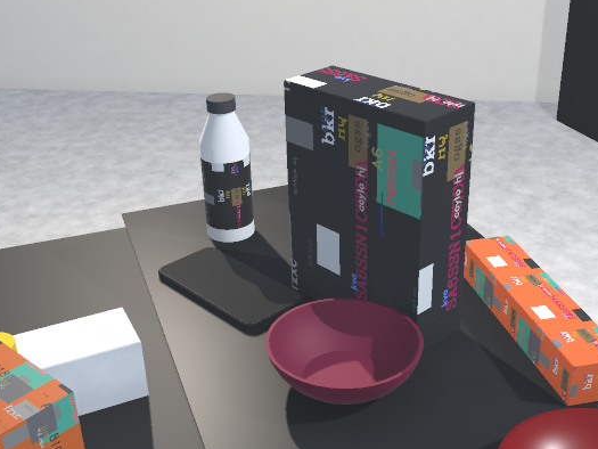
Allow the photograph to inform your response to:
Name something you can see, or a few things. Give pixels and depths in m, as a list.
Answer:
- box [90, 358]: 0.629 m
- bottle [226, 172]: 0.860 m
- bowl [344, 349]: 0.705 m
- phone [231, 288]: 0.793 m

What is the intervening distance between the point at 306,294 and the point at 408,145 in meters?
0.220

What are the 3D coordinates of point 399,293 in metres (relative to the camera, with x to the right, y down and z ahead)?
(0.083, 0.057, 0.691)

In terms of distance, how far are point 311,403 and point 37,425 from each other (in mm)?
293

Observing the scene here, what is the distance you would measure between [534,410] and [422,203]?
7.05 inches

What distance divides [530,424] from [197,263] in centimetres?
38.1

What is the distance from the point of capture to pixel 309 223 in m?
0.753

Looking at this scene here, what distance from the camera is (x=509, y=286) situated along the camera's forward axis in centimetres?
72.5

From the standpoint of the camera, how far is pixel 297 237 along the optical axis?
0.773m

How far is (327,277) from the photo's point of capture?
759mm

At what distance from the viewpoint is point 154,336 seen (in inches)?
29.24

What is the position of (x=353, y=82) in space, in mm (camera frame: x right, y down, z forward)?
(46, -119, 699)

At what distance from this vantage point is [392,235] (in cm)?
67.4

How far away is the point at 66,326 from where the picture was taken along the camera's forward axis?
2.182 feet

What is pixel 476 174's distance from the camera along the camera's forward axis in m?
2.854
